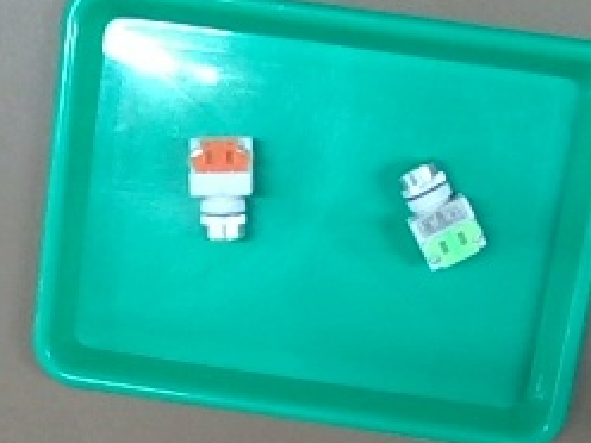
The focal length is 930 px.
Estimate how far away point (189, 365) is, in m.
0.60
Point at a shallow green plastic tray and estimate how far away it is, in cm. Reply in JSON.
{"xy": [315, 317], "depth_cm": 59.7}
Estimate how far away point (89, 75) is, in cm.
56.8
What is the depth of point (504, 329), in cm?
59.3
